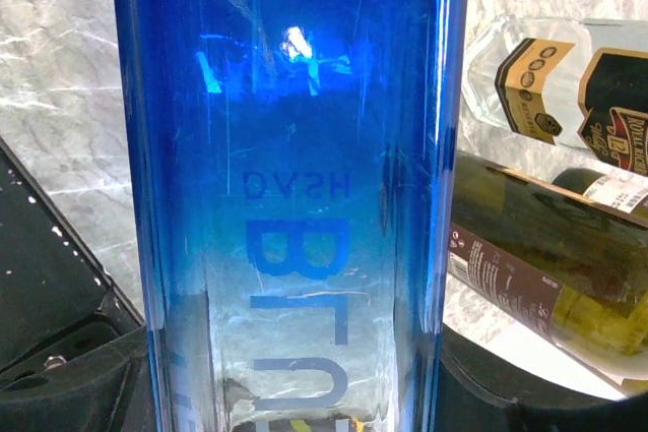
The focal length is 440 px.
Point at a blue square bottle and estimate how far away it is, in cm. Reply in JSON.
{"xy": [290, 94], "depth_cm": 7.4}
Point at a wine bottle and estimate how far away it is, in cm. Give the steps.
Pixel: (605, 280)
Opposite edges: (566, 350), (619, 212)
Apparent size = sqrt((619 - 566)^2 + (350 - 212)^2) = 148 px
True size ≈ 7.0 cm
Distance = focal length * true size / apparent size = 440 * 7.0 / 148 = 20.8 cm
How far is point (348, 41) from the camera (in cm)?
7.2
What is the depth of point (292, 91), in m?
0.074
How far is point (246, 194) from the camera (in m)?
0.077
